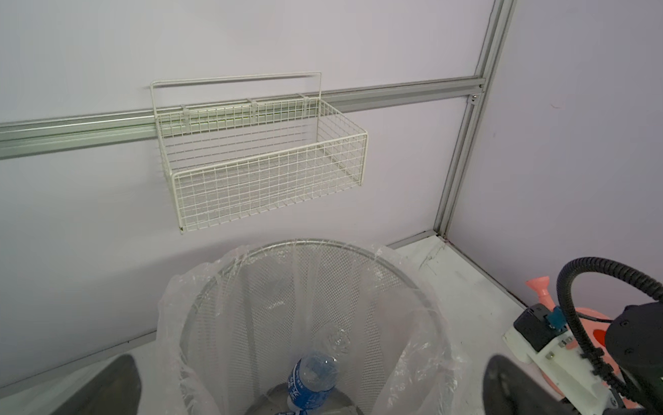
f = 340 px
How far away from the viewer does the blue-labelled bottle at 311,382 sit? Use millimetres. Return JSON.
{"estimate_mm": 504}
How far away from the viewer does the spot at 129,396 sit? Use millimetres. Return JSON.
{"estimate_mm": 91}
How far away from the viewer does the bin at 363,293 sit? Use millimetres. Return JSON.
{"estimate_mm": 458}
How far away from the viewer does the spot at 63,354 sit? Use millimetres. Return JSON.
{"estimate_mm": 586}
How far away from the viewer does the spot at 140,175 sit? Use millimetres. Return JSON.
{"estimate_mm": 503}
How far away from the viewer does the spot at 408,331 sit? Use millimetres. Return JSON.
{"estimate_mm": 394}
